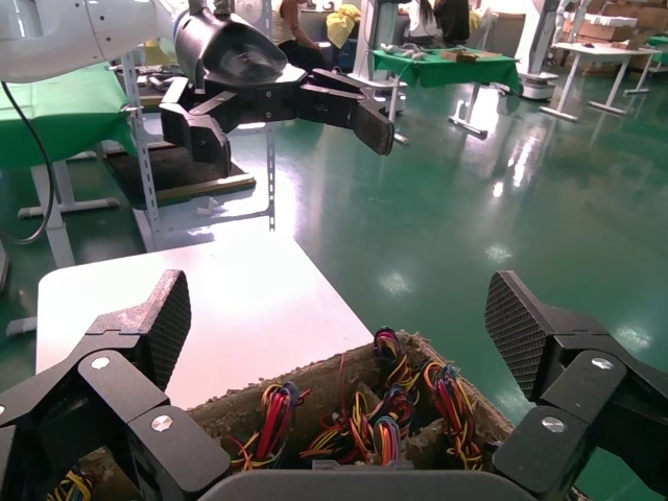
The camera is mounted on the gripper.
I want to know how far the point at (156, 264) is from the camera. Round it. about 1.0 m
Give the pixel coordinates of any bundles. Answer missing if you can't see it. (384, 412)
